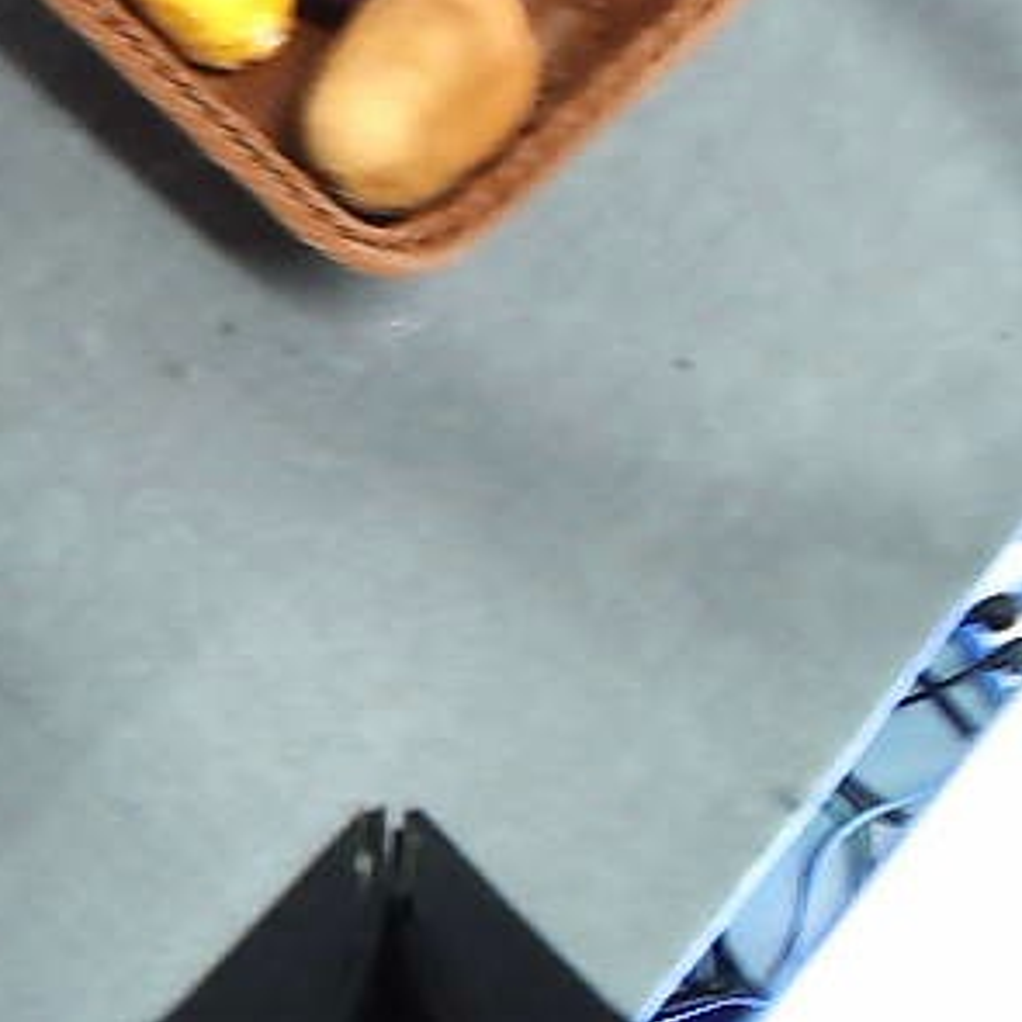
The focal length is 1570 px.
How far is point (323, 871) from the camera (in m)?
0.116
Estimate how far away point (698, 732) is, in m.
0.509
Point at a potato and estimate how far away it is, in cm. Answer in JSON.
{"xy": [427, 84], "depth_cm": 51.2}
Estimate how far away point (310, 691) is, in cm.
49.9
